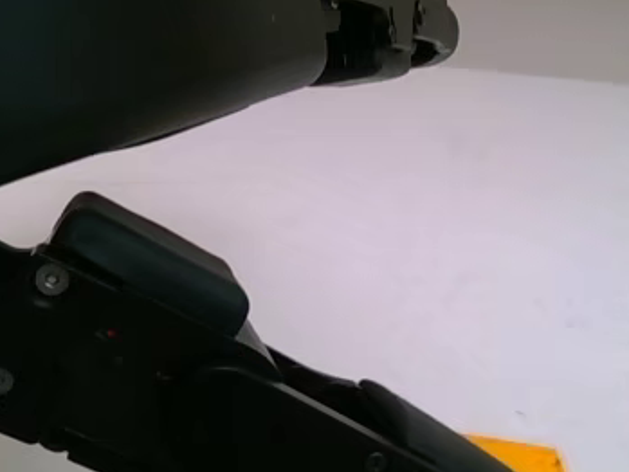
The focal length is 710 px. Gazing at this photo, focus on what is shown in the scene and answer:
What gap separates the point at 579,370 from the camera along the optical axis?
0.294 meters

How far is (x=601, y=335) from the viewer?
1.023 feet

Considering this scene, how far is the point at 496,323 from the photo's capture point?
31.2cm

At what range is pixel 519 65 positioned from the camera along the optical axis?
0.567 m

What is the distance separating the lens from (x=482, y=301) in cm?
32.3

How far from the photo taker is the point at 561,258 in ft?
1.162

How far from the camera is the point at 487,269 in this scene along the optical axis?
13.46 inches
